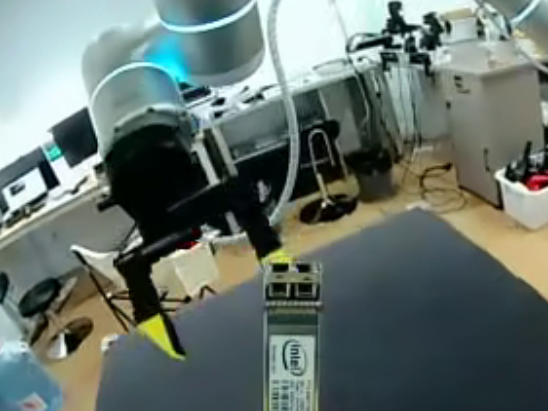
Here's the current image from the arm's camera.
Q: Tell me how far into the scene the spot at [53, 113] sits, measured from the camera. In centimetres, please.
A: 271.3
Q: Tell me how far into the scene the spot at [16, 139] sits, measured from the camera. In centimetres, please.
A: 269.8
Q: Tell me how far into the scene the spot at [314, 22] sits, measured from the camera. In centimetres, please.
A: 274.6
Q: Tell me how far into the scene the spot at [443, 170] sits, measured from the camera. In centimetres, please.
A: 253.6
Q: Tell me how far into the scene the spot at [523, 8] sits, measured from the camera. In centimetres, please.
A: 49.0
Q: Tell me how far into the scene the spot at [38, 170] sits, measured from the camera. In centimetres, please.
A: 265.2
